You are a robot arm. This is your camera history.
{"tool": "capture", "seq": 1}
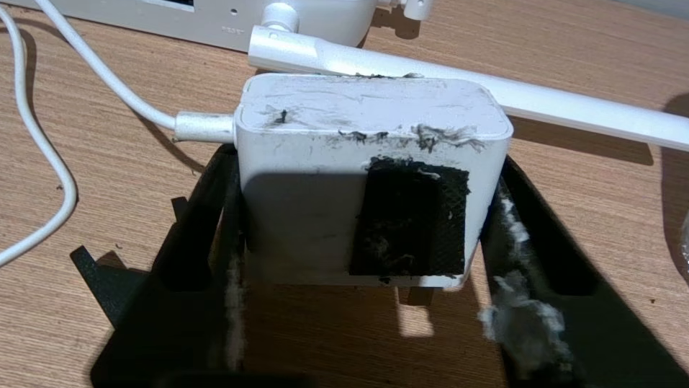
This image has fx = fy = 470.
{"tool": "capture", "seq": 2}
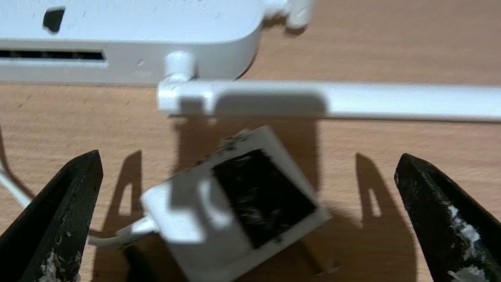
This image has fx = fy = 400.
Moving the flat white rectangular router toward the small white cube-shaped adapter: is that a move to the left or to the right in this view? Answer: Right.
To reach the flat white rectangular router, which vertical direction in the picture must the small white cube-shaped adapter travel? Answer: Up.
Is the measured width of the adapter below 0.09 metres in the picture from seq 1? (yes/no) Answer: Yes.
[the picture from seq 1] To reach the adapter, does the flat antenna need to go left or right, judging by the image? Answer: Left.
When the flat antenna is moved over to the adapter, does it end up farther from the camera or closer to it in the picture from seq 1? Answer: Closer.
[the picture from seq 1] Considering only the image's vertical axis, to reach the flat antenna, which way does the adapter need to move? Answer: Up.
